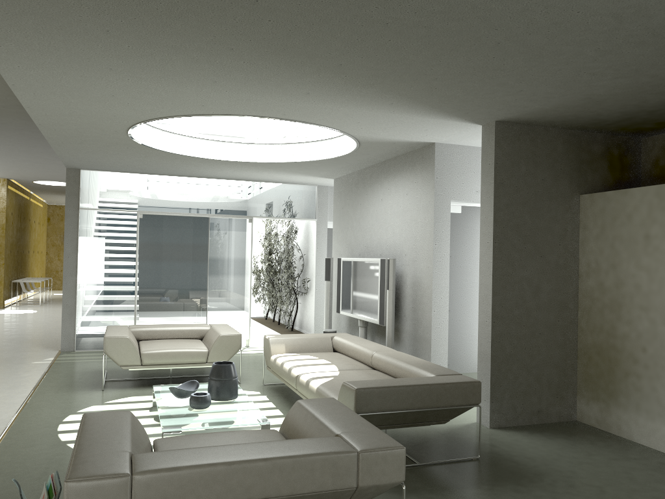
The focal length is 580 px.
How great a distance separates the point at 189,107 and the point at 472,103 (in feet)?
7.67

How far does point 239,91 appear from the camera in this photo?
14.3 feet

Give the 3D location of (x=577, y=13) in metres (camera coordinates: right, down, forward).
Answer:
(1.22, -1.18, 2.87)

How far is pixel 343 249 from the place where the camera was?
28.0 feet

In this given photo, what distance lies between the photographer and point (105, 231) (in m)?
8.67

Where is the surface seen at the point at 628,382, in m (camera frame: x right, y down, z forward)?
(2.47, 1.11, 4.82)

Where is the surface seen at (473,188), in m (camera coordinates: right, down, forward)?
(1.52, -0.66, 6.21)

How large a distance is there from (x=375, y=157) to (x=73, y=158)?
156 inches

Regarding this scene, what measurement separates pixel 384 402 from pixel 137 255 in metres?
5.90

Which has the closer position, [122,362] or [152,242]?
[122,362]

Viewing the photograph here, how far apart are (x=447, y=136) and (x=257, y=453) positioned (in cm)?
407

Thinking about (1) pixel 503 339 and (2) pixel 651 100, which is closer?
(2) pixel 651 100

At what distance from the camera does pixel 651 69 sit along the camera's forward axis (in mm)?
3660

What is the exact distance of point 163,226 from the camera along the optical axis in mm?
8916

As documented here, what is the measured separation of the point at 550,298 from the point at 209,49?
12.0 ft

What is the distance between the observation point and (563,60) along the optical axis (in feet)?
11.6

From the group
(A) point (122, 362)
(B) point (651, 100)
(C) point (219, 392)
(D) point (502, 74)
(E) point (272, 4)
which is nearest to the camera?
(E) point (272, 4)

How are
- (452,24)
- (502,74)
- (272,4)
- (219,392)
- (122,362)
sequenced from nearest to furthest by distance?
1. (272,4)
2. (452,24)
3. (502,74)
4. (219,392)
5. (122,362)

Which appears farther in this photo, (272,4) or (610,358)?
(610,358)

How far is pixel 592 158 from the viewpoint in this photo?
544 cm

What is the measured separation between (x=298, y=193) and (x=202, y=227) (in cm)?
169

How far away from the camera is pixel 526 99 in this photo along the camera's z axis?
14.5 ft

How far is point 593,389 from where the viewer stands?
5.16 meters
